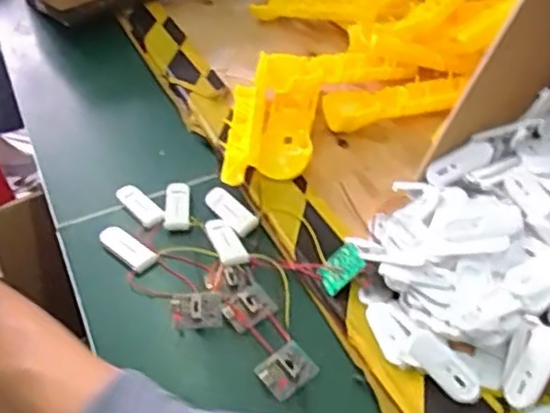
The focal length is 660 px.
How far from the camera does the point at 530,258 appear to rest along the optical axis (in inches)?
17.29

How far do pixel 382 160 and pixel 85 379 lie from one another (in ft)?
1.177

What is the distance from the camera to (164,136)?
2.194 ft

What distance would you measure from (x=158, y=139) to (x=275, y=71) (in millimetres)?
140

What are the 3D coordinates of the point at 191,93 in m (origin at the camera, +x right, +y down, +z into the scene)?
(-0.089, -0.120, 0.698)

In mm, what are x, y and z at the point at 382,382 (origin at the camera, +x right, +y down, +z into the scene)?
(68, 111, 426)

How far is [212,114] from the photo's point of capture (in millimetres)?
671

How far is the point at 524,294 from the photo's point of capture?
417 mm

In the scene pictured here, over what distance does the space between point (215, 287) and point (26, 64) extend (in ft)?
1.617

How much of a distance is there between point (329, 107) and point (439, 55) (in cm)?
12.5

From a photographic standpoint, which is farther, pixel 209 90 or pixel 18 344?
pixel 209 90

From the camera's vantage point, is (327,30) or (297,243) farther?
(327,30)

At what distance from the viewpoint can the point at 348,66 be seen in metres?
0.663

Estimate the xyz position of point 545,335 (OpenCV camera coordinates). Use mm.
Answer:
(159, 76, 403)

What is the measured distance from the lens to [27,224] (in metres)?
0.891

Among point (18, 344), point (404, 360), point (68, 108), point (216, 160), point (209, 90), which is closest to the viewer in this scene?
point (18, 344)

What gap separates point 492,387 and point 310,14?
20.14 inches

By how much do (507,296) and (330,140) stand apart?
0.255 meters

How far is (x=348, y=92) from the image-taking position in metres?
0.640

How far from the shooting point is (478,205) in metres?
0.473

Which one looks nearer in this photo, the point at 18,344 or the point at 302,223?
the point at 18,344

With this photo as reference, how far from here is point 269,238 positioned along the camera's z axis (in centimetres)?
54.0

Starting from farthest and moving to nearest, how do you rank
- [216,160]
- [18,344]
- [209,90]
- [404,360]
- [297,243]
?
[209,90] → [216,160] → [297,243] → [404,360] → [18,344]
